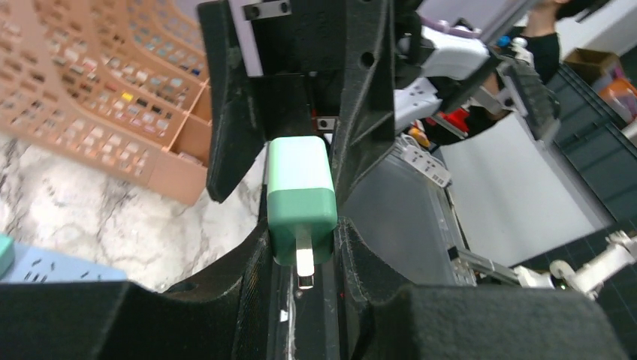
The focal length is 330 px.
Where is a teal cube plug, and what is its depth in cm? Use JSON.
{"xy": [301, 196], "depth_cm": 12.4}
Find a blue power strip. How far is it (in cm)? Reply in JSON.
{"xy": [34, 265], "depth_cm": 31.0}
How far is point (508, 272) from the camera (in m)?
0.819
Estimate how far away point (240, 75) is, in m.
0.206
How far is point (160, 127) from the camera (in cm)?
47.4
